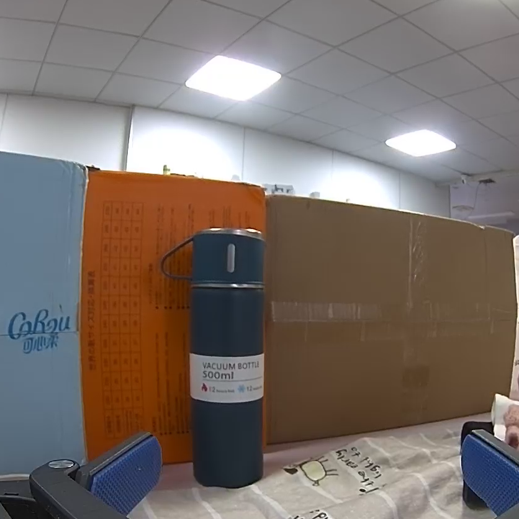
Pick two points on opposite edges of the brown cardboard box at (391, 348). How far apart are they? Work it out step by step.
Physical size ≈ 27.8 cm
Edge pixels: (391, 210), (391, 427)
Size in the image = 427 − 210 = 217 px
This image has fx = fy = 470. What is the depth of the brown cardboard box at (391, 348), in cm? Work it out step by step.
Depth = focal length × physical size ÷ size in the image = 470 × 27.8 ÷ 217 = 60.2 cm
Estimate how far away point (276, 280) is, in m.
0.501
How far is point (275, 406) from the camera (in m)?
0.508
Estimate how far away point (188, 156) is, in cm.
407.0
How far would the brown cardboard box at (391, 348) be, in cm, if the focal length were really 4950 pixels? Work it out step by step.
Depth = focal length × physical size ÷ size in the image = 4950 × 27.8 ÷ 217 = 634.1 cm
